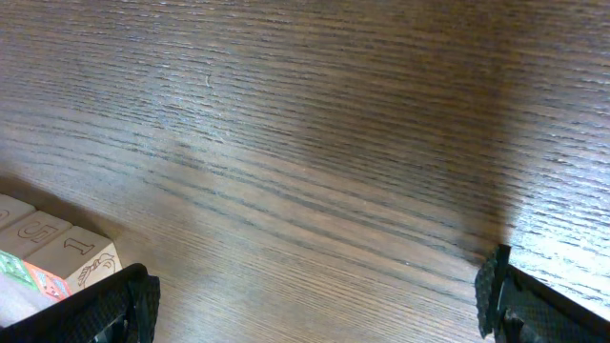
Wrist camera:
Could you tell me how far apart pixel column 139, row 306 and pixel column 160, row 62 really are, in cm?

That's roughly 7.9 centimeters.

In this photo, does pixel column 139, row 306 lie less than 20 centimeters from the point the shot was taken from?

yes

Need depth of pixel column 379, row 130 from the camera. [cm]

I'd say 9.2 centimeters.

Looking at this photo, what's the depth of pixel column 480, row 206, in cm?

It's 9.2 centimeters away.

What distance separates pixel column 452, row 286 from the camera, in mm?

It's roughly 111 millimeters from the lens.

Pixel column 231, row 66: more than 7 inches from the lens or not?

no

